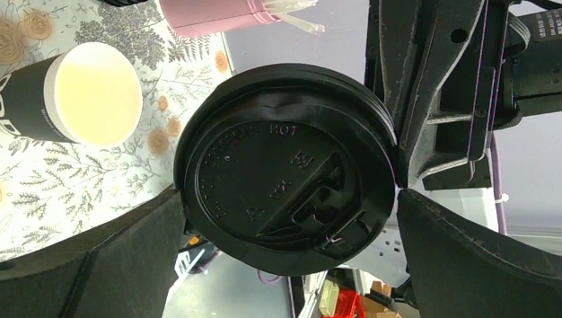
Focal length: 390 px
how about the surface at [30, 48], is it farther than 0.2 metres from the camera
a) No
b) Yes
b) Yes
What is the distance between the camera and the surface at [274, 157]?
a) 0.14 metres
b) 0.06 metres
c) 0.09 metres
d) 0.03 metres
a) 0.14 metres
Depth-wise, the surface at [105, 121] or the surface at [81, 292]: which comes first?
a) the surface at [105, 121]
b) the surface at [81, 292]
b) the surface at [81, 292]
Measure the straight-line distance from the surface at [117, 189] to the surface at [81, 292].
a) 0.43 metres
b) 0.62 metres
a) 0.43 metres
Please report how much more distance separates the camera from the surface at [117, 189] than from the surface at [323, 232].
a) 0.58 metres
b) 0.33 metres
b) 0.33 metres
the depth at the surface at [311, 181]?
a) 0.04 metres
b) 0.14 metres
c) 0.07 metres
b) 0.14 metres
